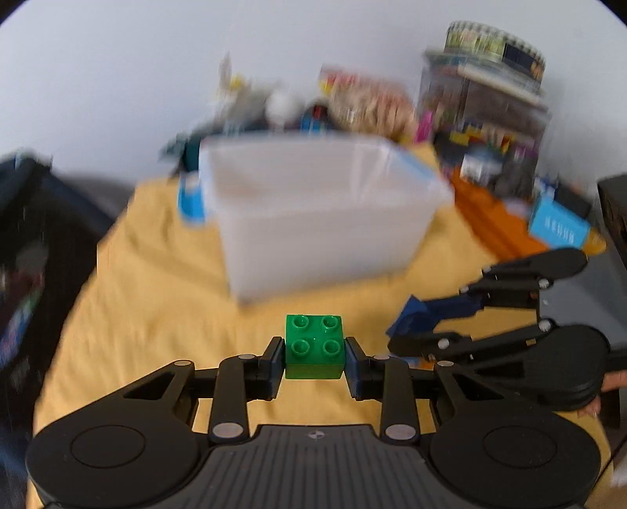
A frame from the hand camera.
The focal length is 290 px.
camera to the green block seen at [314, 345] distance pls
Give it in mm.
133 mm

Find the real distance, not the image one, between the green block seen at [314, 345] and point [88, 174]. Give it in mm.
934 mm

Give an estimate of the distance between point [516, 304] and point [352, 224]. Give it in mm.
163 mm

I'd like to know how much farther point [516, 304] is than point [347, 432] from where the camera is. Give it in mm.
119 mm

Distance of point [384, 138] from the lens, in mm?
584 mm

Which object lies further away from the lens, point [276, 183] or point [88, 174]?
point [88, 174]

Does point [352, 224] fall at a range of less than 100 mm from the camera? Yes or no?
no

